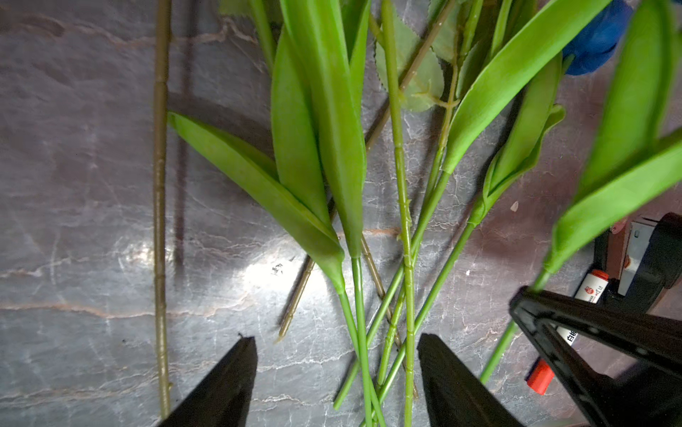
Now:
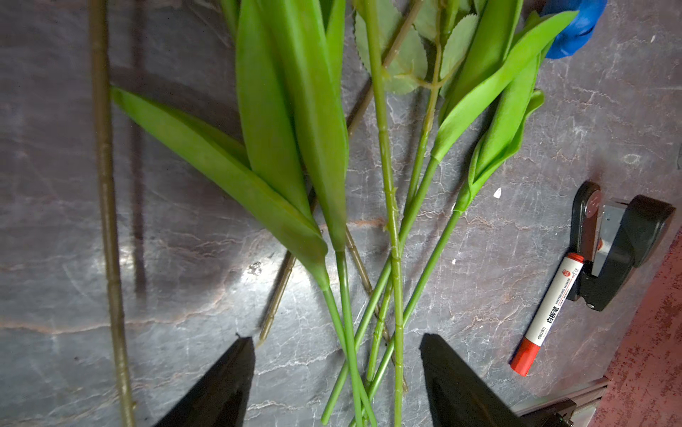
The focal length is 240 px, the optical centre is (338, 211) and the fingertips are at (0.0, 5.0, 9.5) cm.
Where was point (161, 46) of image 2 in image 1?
[207, 74]
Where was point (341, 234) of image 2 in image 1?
[357, 241]
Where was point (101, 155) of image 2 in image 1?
[157, 168]
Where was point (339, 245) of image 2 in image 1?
[355, 252]
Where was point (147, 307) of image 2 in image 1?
[183, 300]
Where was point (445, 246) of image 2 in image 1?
[459, 257]
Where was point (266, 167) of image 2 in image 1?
[292, 180]
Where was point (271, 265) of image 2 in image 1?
[292, 268]
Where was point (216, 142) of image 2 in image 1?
[250, 158]
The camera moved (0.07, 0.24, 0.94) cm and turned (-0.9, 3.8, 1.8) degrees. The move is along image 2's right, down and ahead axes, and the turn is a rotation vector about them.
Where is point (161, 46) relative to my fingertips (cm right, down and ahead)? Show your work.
Match in image 1: (207, 74)
Lens distortion: small
With the camera's turn undone = (207, 74) rotated by (0.9, -3.8, -1.8) degrees = (180, 68)
Disparity in y = 68 - 46 = 22 px
Pixels from centre = 68 - 211 = -143 px
Depth = (focal length · move down - pixels from centre · move ahead) / disparity = (240 · 0.24 - (-143) · 0.94) / 22 = (57.6 - (-134.42)) / 22 = 192.02 / 22 = 8.7 cm
Right of the camera ≈ -6.4 cm
Down from the camera ≈ -5.7 cm
Offset = (right, down, depth) - fingertips = (-6.4, -5.7, 8.7) - (0.0, 5.0, 9.5) = (-6.4, -10.7, -0.8) cm
Is that point where the fingertips would close? no
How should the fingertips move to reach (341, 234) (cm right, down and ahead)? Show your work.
Match in image 1: (357, 241)
Lens distortion: small
With the camera's turn undone = (357, 241) rotated by (0.9, -3.8, -1.8) degrees = (342, 237)
Disparity in y = 237 - 234 = 3 px, too small to triangulate
Estimated depth ≈ 10.9 cm
Right of the camera = (x - centre x) · depth / focal length = (341 - 338) · 10.9 / 240 = 0.1 cm
Down from the camera = (y - centre y) · depth / focal length = (234 - 211) · 10.9 / 240 = 1.0 cm
Offset = (right, down, depth) - fingertips = (0.1, 1.0, 10.9) - (0.0, 5.0, 9.5) = (0.1, -4.0, 1.4) cm
Is that point where the fingertips would close? no
